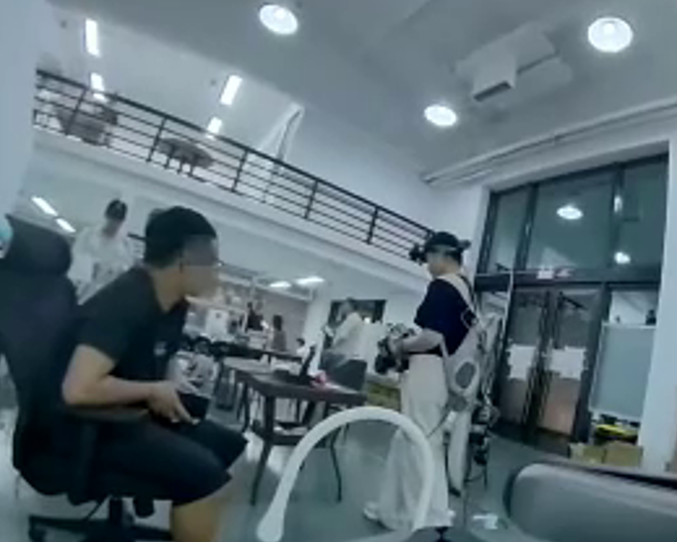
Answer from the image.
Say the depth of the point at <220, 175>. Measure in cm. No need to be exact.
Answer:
616
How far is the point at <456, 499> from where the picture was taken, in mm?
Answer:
2313
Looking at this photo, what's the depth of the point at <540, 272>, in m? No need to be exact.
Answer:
5.39
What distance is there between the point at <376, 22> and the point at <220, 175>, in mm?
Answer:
3140
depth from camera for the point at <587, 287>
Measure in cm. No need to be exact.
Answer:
470
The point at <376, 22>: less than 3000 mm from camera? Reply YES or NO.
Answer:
NO.
